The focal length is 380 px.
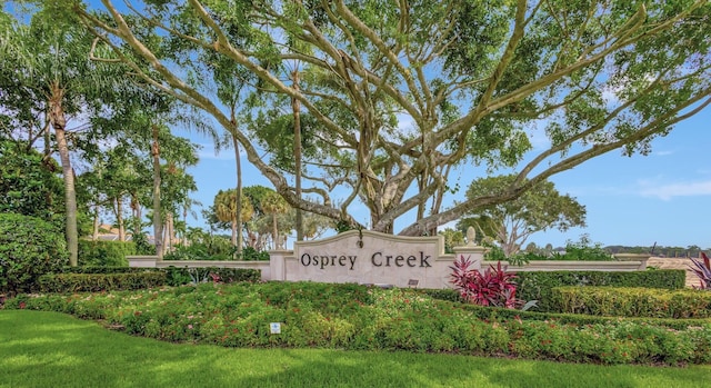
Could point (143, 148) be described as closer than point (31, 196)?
No

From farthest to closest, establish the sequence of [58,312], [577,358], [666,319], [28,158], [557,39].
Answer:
1. [28,158]
2. [557,39]
3. [58,312]
4. [666,319]
5. [577,358]

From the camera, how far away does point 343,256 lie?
1049 centimetres

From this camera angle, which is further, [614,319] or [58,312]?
[58,312]

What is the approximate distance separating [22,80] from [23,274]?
287 inches

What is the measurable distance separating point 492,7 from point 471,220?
20.1 metres

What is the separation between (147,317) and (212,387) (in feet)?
10.2

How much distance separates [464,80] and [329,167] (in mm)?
7963

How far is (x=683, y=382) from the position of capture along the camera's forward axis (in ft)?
13.5

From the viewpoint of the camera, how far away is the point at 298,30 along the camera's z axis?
8375 millimetres

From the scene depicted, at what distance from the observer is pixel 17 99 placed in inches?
567

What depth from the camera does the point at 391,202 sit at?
515 inches

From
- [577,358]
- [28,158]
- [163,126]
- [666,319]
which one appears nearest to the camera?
[577,358]

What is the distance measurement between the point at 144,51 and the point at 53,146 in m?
8.40

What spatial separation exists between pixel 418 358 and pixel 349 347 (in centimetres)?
101

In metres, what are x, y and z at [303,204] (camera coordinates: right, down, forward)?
(-1.69, 0.33, 12.59)

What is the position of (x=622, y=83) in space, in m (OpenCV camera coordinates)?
(8.18, -3.37, 11.76)

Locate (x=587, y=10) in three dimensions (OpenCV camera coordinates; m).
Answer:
(5.66, -4.48, 9.38)

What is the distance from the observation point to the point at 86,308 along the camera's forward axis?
7.64 meters

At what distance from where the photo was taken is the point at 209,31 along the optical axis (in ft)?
36.8

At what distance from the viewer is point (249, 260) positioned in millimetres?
12023

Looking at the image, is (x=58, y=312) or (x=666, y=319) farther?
(x=58, y=312)

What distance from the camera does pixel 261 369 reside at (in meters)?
4.35
